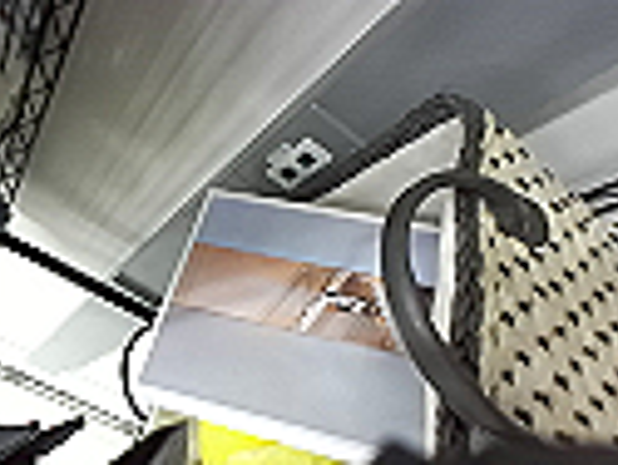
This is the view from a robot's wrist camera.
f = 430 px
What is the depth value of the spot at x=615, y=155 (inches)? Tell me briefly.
16.4in.
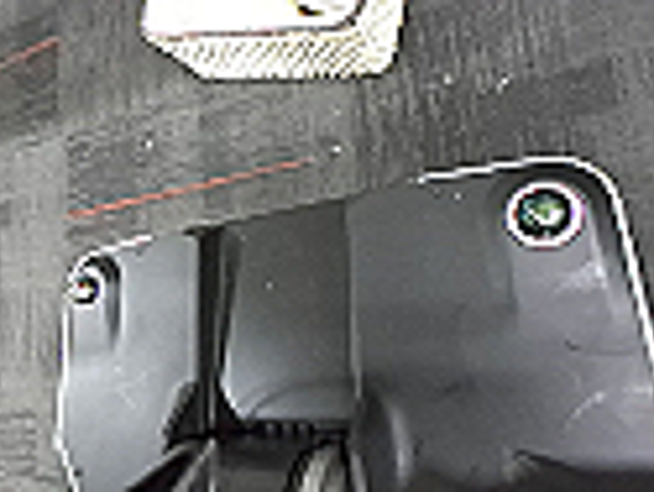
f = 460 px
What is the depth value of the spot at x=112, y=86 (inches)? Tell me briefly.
38.2in.
